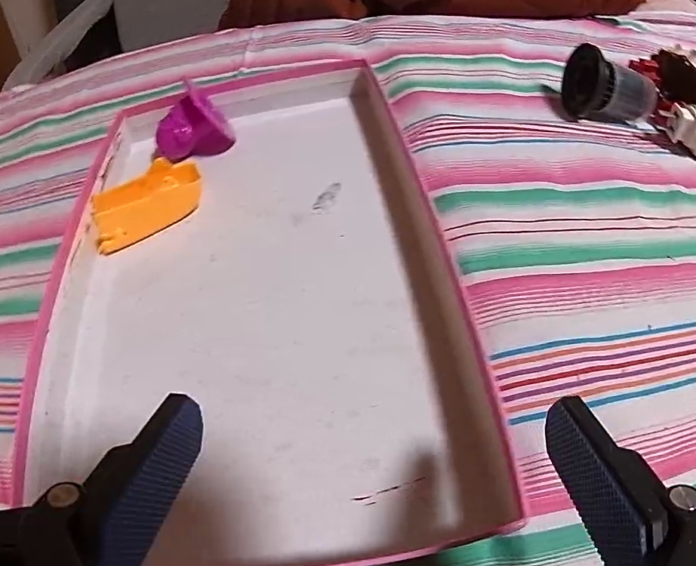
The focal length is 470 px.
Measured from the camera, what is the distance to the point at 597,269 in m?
0.213

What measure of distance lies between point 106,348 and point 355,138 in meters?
0.195

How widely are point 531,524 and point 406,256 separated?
0.135 metres

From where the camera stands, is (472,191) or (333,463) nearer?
(333,463)

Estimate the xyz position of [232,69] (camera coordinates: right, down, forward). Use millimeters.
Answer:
(-108, -193, 381)

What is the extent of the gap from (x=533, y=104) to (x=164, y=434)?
33.6 centimetres

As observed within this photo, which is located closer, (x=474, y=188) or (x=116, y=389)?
(x=116, y=389)

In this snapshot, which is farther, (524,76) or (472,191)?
(524,76)

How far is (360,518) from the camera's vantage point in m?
0.153

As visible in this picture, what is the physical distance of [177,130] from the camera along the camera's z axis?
273 millimetres

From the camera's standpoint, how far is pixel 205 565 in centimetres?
14.5

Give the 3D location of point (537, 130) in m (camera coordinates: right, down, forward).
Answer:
(0.131, -0.105, 0.290)

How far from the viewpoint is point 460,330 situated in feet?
0.566

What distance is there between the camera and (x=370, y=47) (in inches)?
15.34

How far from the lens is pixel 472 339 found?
0.532ft

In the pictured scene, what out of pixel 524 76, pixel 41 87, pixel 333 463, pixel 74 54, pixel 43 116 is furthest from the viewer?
pixel 74 54

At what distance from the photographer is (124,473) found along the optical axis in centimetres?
7.8

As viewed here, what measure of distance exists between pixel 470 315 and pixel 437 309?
0.118 feet

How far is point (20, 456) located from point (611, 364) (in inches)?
10.16

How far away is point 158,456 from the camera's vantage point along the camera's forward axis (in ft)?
0.287

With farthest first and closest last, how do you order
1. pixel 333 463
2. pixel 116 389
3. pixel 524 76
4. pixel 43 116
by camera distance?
pixel 43 116 → pixel 524 76 → pixel 116 389 → pixel 333 463

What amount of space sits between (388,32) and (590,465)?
1.375ft

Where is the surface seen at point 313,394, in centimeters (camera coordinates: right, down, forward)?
(-1.4, 4.5, 18.6)
